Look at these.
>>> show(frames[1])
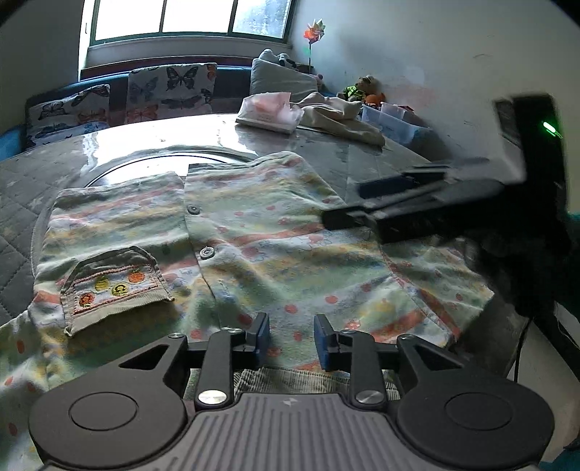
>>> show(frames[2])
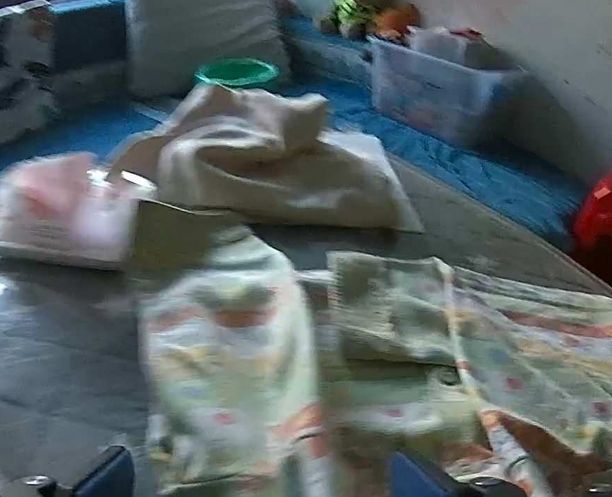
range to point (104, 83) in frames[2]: 171 centimeters
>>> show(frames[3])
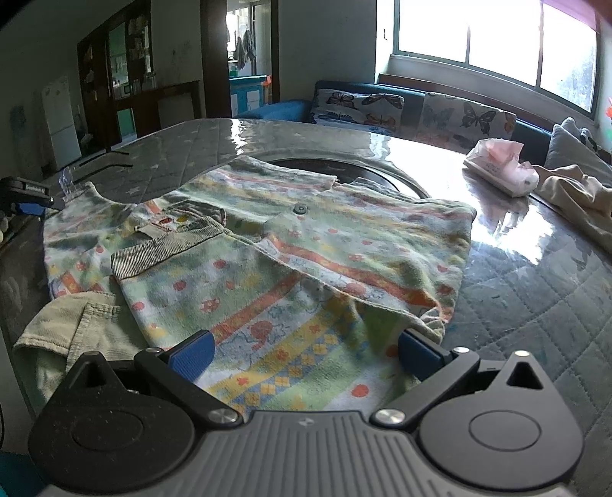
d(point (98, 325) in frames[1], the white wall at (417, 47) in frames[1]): 219 centimeters
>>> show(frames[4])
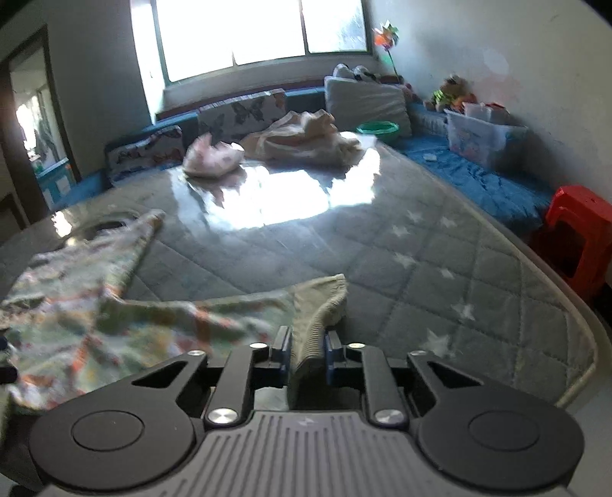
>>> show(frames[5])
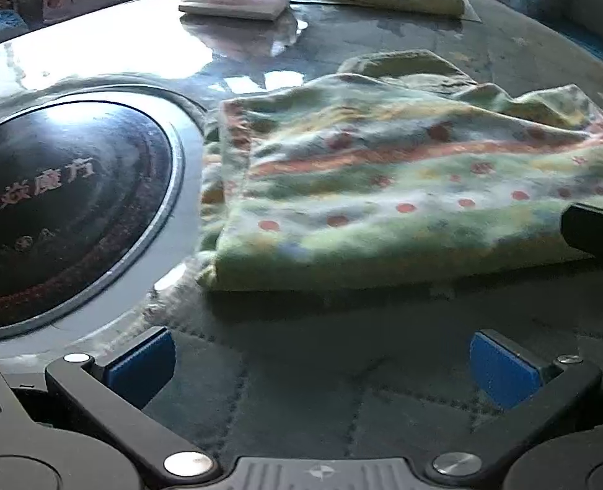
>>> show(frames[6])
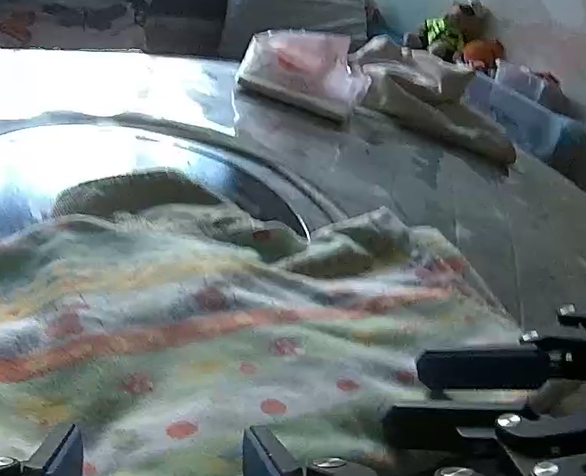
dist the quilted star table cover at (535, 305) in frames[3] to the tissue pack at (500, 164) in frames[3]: 28 centimeters
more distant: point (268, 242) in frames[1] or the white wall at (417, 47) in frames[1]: the white wall at (417, 47) in frames[1]
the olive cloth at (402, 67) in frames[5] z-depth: 36 centimeters
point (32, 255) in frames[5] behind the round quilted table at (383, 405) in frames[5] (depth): 6 centimeters
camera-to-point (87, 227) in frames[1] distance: 21 centimeters
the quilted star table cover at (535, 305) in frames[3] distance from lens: 18 centimeters
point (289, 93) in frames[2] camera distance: 179 centimeters
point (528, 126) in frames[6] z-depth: 169 centimeters
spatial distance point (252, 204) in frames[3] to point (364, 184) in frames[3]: 14 centimeters
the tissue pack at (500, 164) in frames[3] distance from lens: 35 centimeters
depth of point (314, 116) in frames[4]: 52 centimeters
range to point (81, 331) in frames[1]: 13 centimeters
